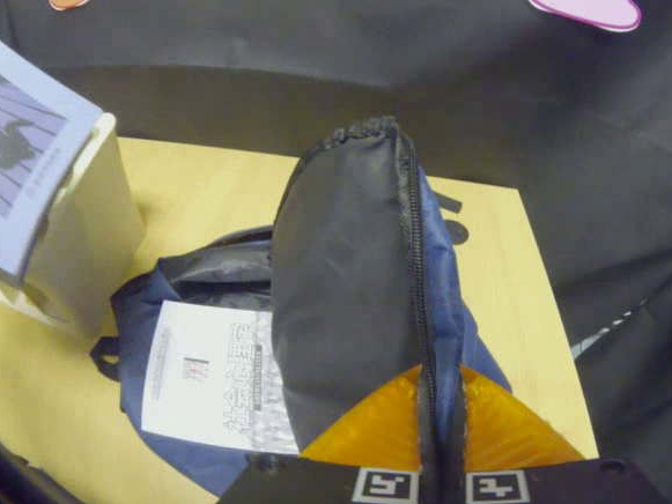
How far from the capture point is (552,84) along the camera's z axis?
17.62 inches

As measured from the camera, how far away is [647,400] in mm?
604

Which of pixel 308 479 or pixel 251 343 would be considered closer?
pixel 308 479

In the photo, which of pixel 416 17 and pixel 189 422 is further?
pixel 416 17

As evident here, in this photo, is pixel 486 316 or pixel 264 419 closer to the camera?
pixel 264 419

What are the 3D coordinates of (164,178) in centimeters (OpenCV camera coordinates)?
(-32.6, -14.6, 64.7)

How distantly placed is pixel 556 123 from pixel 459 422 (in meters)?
0.58

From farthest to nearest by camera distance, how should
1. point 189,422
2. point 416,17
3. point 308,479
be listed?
point 416,17 > point 189,422 > point 308,479

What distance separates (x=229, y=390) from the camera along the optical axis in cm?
33.3

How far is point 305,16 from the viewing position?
46.6 centimetres

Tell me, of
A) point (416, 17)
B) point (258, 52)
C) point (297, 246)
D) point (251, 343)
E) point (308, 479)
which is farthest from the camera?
point (258, 52)

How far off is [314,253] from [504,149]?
52.0 cm

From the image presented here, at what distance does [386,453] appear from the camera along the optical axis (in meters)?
0.09

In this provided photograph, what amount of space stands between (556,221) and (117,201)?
0.74m

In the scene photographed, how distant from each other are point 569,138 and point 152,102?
0.78m

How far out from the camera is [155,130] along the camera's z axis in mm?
703

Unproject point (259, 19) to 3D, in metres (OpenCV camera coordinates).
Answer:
(-0.146, -0.398, 0.483)

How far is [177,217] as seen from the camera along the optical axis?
1.882ft

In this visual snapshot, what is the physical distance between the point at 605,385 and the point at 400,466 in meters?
1.02

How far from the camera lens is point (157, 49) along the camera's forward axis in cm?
55.0

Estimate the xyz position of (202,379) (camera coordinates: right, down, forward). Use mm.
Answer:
(-138, 138, 339)

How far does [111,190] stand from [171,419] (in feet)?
1.03

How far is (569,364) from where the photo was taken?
15.24 inches
